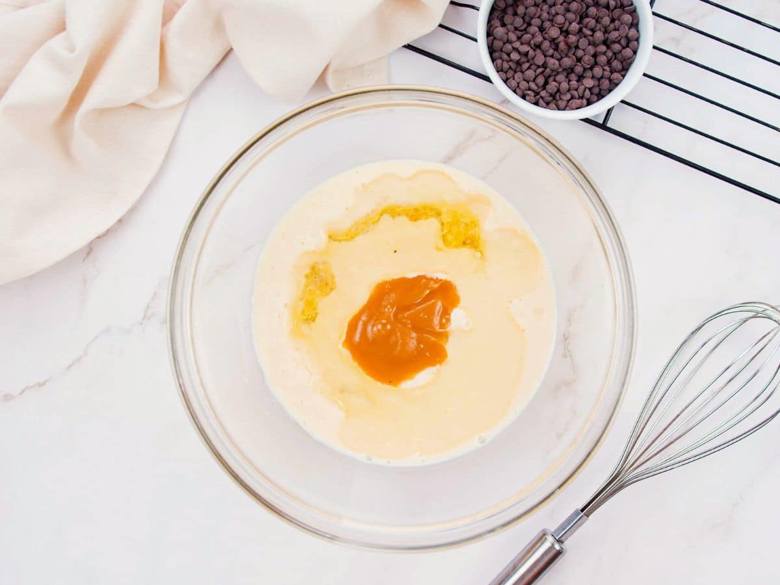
How much distance separates the camera from the clear glass bowl rim (centimeters)? Digits only.
Answer: 48.5
The milk mixture width (centimeters)? Digits only.
Answer: 16.5
Where along the depth axis is the milk mixture, counting from the camera (centimeters)? Digits only.
Answer: 47.5
The glass mixing bowl at (343, 476) — how wide is it in reality (centimeters)? Digits only.
Answer: 25.4
35 cm: is the clear glass bowl rim wider than that?
Answer: no
Tell me how far into the scene the glass mixing bowl at (343, 476) sits, measured from the camera. Give it in centimeters. Digits only.
Answer: 49.6
